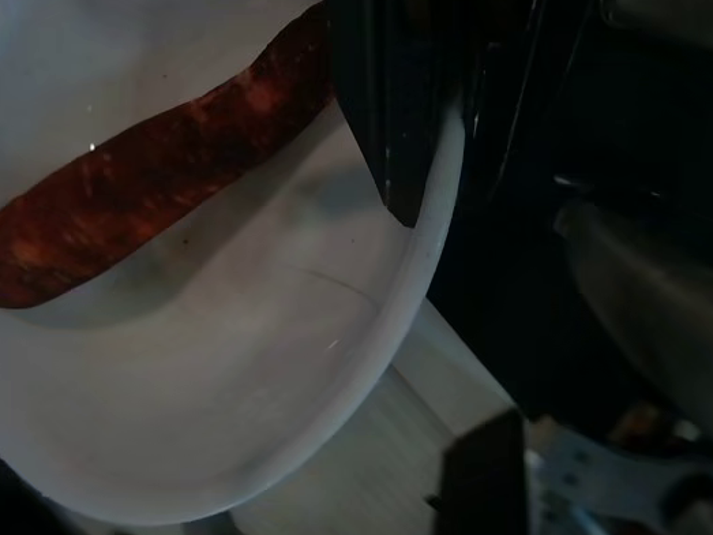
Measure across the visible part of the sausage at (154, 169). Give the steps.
Physical span ≈ 2.5 cm
Opposite edges: (129, 128), (184, 216)
Span in the image = sqrt((184 - 129)^2 + (216 - 128)^2) = 104 px
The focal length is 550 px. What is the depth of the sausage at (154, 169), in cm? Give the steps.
Depth = focal length * physical span / span in the image = 550 * 2.5 / 104 = 13.2 cm
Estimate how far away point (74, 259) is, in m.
0.141
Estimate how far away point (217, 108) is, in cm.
12.6
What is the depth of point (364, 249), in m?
0.127
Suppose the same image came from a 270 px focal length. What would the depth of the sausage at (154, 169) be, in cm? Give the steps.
Depth = focal length * physical span / span in the image = 270 * 2.5 / 104 = 6.5 cm
